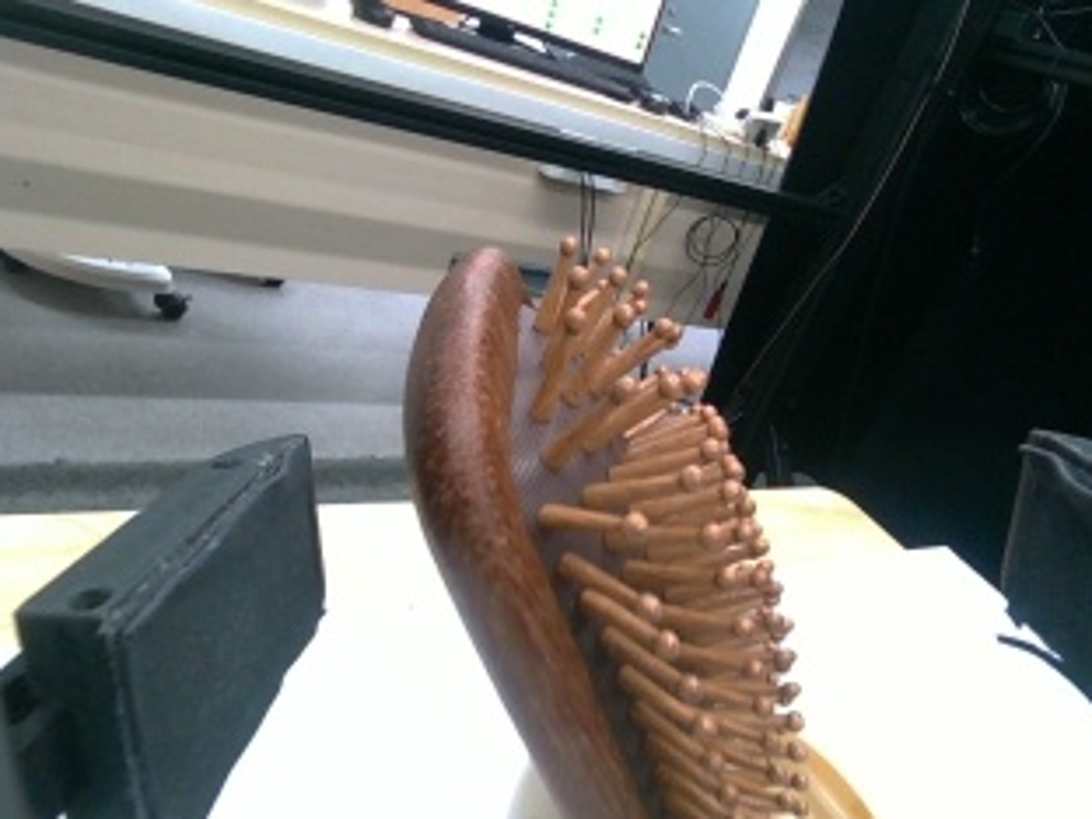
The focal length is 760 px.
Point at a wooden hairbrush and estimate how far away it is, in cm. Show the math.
Location: (582, 498)
Edges: (466, 622), (751, 515)
Size in the image = √((751 − 466)² + (622 − 515)²) = 304 px
Actual size ≈ 3.5 cm
Depth = focal length × actual size ÷ size in the image = 760 × 3.5 ÷ 304 = 8.8 cm
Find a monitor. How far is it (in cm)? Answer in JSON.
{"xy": [603, 36], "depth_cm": 158.8}
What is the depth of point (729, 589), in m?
0.09
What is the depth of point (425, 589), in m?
0.35
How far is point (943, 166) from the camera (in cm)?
127.7
